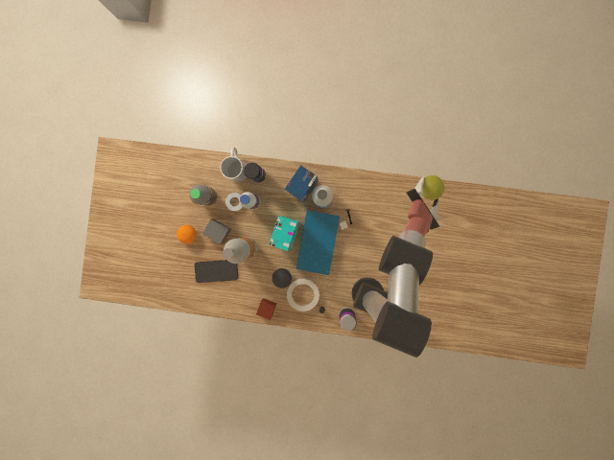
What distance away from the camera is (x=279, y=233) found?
1447mm

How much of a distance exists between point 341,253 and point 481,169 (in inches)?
43.43

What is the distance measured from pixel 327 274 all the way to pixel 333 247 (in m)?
0.091

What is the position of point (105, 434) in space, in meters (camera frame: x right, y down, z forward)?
(-1.043, 1.058, 2.432)

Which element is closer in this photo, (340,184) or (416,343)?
(416,343)

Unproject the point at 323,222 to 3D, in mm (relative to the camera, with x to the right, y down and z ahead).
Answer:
(56, -24, 1564)

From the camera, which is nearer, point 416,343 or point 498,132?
point 416,343

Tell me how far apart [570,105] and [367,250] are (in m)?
1.452

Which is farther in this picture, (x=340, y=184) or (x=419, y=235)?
(x=340, y=184)

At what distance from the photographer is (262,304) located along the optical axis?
156.2 cm

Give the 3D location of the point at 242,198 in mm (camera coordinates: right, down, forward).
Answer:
(-199, -96, 1450)

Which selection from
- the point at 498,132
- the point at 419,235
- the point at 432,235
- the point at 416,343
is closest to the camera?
the point at 416,343

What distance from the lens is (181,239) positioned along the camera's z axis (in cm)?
156.6

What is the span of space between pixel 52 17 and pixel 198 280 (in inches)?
69.17

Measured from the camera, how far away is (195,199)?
4.880 ft

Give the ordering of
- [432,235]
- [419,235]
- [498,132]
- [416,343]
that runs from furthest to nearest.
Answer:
[498,132] > [432,235] > [419,235] > [416,343]

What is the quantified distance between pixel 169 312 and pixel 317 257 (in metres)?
1.165

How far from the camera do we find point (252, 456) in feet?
7.865

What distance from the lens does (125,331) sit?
7.934 feet

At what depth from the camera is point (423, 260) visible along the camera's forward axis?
97.1cm

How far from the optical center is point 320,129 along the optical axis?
2.354 meters

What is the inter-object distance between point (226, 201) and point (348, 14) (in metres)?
1.315

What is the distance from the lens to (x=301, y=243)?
1.569 metres
